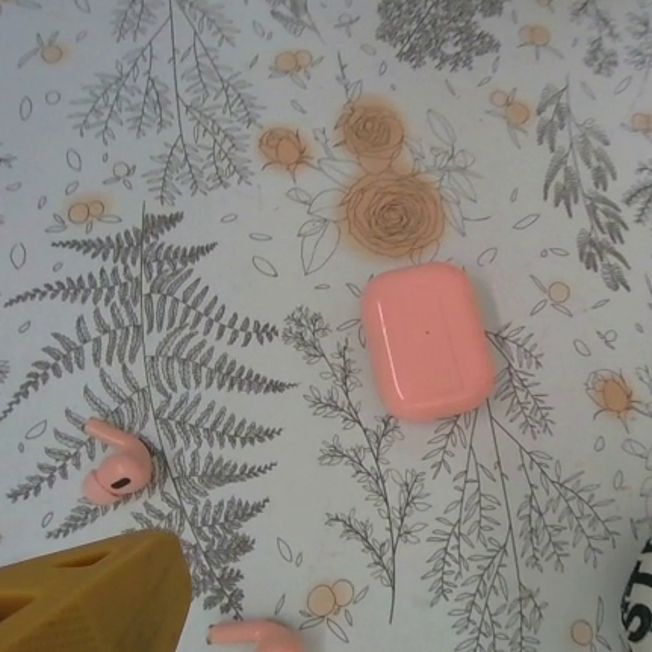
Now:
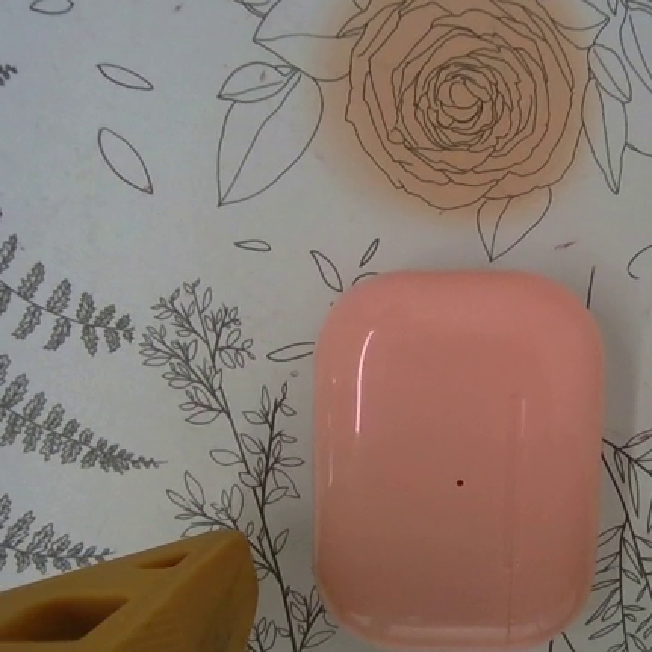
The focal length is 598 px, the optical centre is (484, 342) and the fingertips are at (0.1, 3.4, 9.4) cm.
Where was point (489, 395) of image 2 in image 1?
[430, 301]
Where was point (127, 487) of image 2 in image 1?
[285, 398]
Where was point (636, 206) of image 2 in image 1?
[473, 239]
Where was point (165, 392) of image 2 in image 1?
[295, 353]
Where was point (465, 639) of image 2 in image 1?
[447, 403]
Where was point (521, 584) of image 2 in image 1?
[463, 372]
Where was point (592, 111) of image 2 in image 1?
[445, 209]
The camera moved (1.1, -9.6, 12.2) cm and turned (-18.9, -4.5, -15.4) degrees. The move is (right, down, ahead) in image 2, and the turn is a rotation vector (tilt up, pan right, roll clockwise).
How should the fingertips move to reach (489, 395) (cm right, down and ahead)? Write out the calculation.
Match in image 1: (430, 301)
Lens distortion: small
Without the rotation = (430, 301) rotated by (18.9, 4.5, 15.4) degrees = (516, 85)
Shift in y = 85 - 395 = -310 px
Pixels from centre = 85 - 342 = -257 px
Depth = (focal length * move down - pixels from centre * move ahead) / shift = (598 * (-9.6) - (-257) * 12.2) / (-310) = (-5740.8 - (-3135.4)) / (-310) = -2605.4 / (-310) = 8.4 cm
Right of the camera = (x - centre x) * depth / focal length = (489 - 484) * 8.4 / 598 = 0.1 cm
Down from the camera = (y - centre y) * depth / focal length = (395 - 342) * 8.4 / 598 = 0.7 cm
From the fingertips = (right, down, depth) - fingertips = (0.1, 0.7, 8.4) - (0.1, 3.4, 9.4) = (0.0, -2.7, -1.0) cm
Would the fingertips close on that exact spot? no
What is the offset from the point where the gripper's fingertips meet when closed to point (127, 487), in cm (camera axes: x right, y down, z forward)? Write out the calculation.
Match in image 1: (285, 398)
Lens distortion: small
Without the rotation = (285, 398) rotated by (18.9, 4.5, 15.4) degrees = (348, 151)
Shift in y = 151 - 487 = -336 px
Pixels from centre = 151 - 342 = -191 px
Depth = (focal length * move down - pixels from centre * move ahead) / shift = (598 * (-9.6) - (-191) * 12.2) / (-336) = (-5740.8 - (-2330.2)) / (-336) = -3410.6 / (-336) = 10.2 cm
Right of the camera = (x - centre x) * depth / focal length = (127 - 484) * 10.2 / 598 = -6.1 cm
Down from the camera = (y - centre y) * depth / focal length = (487 - 342) * 10.2 / 598 = 2.5 cm
From the fingertips = (right, down, depth) - fingertips = (-6.1, 2.5, 10.2) - (0.1, 3.4, 9.4) = (-6.2, -0.9, 0.8) cm
Would the fingertips close on that exact spot? no
